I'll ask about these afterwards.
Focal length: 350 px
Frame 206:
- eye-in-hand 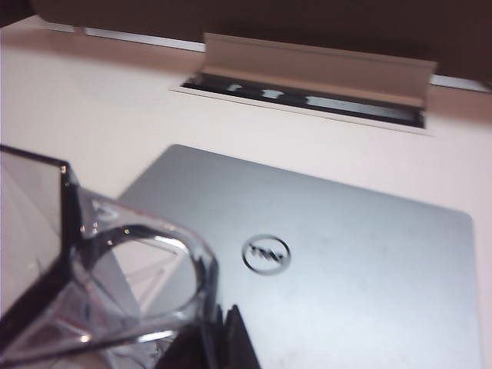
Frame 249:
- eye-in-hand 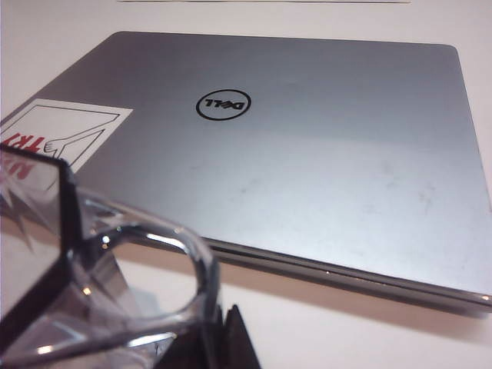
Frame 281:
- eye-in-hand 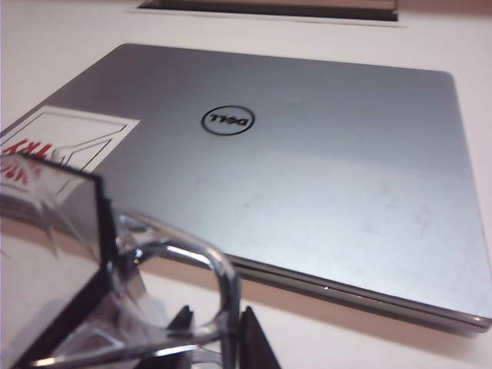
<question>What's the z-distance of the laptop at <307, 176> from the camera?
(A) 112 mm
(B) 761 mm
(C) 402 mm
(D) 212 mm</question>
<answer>D</answer>
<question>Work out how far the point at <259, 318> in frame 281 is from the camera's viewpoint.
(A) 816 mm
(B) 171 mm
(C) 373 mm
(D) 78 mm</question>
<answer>B</answer>
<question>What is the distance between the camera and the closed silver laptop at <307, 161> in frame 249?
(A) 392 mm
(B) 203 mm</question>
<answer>B</answer>
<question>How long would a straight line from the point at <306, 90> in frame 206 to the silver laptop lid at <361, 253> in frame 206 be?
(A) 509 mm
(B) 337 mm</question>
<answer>B</answer>
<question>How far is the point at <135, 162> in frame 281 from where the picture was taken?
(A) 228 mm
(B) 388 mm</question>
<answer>A</answer>
